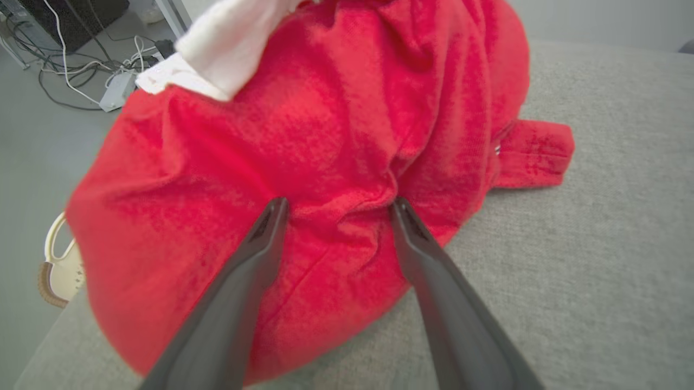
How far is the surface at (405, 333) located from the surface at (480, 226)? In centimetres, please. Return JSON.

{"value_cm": 5.8}

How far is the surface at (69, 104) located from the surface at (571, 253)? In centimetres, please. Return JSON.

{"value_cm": 150.6}

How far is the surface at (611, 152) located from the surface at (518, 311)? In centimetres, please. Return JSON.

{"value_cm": 10.3}

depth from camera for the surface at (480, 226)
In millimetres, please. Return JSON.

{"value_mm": 119}

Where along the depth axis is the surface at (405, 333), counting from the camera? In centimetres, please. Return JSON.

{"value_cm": 10.2}

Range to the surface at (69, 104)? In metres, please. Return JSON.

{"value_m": 0.957}

